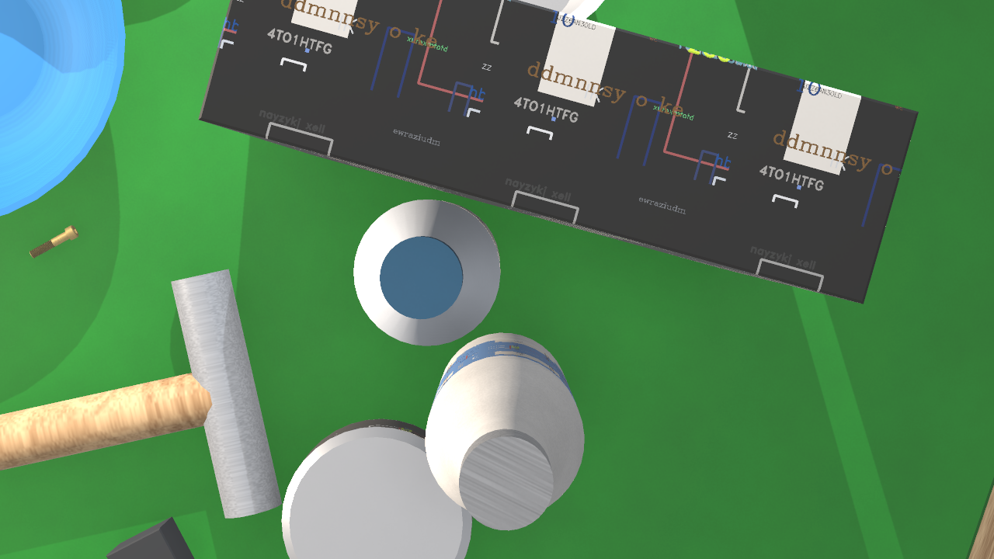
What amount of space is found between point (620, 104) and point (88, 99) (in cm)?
34.0

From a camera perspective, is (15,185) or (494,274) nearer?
(494,274)

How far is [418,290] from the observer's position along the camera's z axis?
564mm

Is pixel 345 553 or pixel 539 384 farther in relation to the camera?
pixel 345 553

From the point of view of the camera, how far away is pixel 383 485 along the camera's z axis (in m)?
0.690

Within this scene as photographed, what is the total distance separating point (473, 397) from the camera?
56.4 cm

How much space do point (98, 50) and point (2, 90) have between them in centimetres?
5.4

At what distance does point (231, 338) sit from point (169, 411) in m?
0.043

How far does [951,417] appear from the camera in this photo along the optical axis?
724mm

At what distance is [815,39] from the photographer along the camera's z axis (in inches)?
28.22

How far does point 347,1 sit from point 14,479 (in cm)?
38.3

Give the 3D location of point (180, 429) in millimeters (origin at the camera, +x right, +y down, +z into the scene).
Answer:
(-143, 68, 706)

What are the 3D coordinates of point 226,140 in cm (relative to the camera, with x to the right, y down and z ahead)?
(-12.5, -6.4, 71.9)

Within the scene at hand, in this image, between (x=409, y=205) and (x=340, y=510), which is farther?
(x=340, y=510)

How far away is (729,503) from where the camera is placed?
0.726 m

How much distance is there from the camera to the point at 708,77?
0.437m

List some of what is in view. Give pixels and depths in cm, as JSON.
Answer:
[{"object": "bottle", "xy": [504, 431], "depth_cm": 50.4}]

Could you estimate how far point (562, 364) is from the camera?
2.373ft
